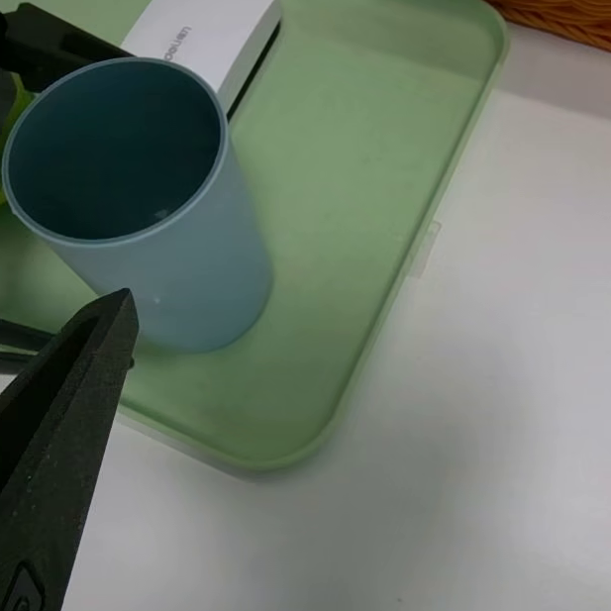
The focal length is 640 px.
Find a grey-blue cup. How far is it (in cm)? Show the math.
Location: (123, 177)
Endpoints: (48, 88), (266, 299)
Apparent size = √((266 - 48)² + (299 - 88)²) = 303 px
True size ≈ 11.5 cm
Depth = focal length · true size / apparent size = 640 · 11.5 / 303 = 24.3 cm
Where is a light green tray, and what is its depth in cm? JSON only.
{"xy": [360, 106], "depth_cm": 32.9}
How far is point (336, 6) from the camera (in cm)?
35.6
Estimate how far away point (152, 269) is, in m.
0.20
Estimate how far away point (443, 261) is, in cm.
29.4
